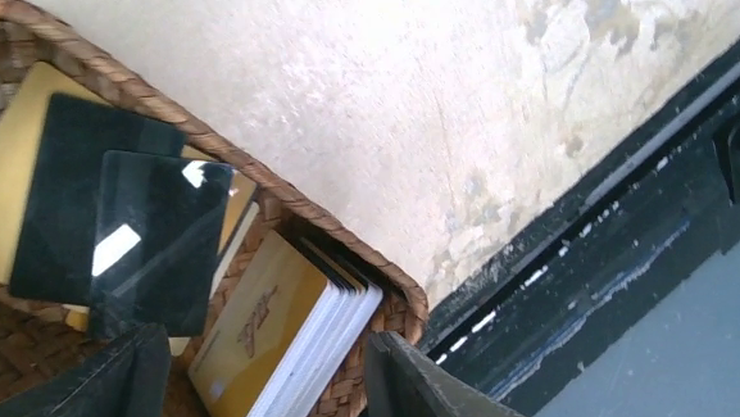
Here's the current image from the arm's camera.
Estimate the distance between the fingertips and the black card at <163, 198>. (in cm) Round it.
11 centimetres, roughly.
